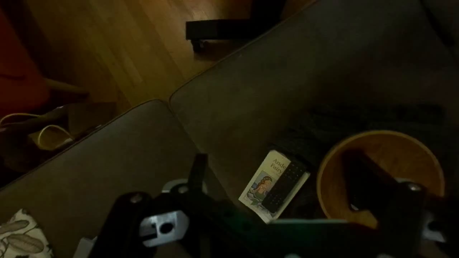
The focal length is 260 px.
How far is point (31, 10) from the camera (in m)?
1.27
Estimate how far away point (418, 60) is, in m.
0.75
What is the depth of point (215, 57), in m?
1.23
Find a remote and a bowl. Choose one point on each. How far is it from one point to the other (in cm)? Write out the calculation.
Remote: at (285, 186), depth: about 72.4 cm
Bowl: at (380, 133), depth: about 62.3 cm
Difference in the image plane: about 25.1 cm
Depth difference = 72.4 - 62.3 = 10.1 cm
Straight-line distance = sqrt(difference in the image plane^2 + depth difference^2) = sqrt(25.1^2 + 10.1^2) = 27.1 cm
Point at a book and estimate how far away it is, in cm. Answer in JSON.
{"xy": [276, 161], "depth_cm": 73.9}
